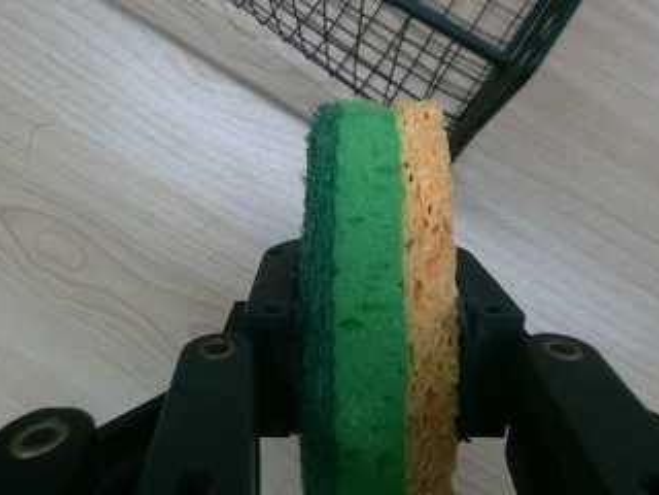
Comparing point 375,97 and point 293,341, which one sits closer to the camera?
point 293,341

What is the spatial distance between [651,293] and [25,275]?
0.255 meters

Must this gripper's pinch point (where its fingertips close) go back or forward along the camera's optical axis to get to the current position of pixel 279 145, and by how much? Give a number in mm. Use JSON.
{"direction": "forward", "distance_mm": 74}

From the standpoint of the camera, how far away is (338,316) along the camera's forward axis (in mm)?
73

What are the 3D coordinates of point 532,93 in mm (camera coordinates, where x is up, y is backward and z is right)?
(63, -184, 83)

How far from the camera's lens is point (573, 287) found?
0.579ft

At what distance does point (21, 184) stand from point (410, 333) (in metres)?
0.191

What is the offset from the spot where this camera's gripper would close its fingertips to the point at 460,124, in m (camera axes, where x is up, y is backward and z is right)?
(0.056, -0.061, 0.043)

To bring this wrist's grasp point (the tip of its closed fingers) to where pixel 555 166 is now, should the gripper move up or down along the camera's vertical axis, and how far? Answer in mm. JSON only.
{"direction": "up", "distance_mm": 41}

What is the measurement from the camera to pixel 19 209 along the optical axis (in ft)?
0.622

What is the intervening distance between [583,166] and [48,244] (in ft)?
0.736

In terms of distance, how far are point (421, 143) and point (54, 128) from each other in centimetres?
17.7

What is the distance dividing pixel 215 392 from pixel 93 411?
0.493 feet

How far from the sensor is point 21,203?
19.0 centimetres

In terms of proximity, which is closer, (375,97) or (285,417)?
(285,417)

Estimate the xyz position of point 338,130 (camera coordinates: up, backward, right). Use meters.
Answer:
(0.021, -0.082, 0.002)

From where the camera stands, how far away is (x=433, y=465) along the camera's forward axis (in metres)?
0.073

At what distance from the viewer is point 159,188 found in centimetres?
18.7

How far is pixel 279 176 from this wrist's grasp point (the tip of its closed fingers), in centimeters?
8.7

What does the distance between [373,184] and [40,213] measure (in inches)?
6.75

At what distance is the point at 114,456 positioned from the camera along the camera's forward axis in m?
0.065

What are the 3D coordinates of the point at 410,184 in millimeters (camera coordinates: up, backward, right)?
(11, -80, 14)

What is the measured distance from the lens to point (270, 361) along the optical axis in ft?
0.257

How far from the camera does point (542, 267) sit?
17.8 centimetres

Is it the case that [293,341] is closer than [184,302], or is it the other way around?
[293,341]
